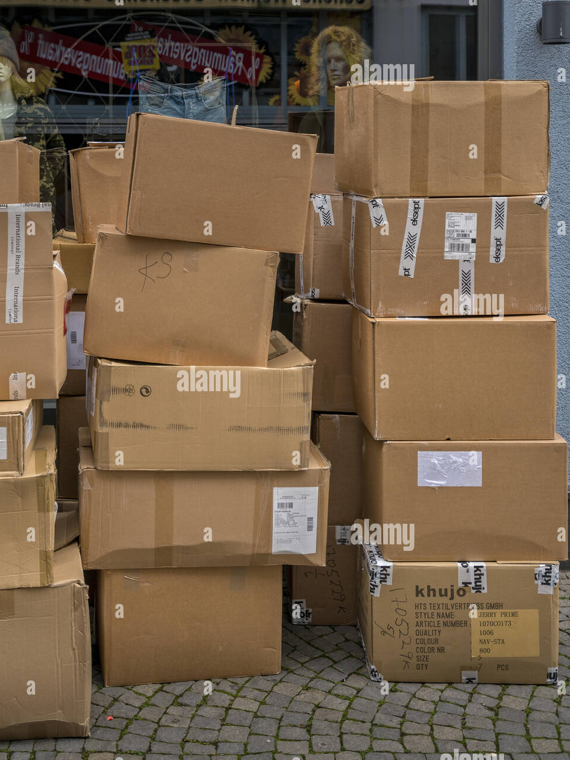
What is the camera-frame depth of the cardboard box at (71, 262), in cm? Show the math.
Opposite edges: (75, 232), (75, 292)
Actual span parallel to the image plane ≈ 24.5 cm
Apparent span = 292 - 232 = 60 px
Focal length ≈ 940 px
Distance = focal length · actual span / apparent span = 940 · 24.5 / 60 = 383.8 cm
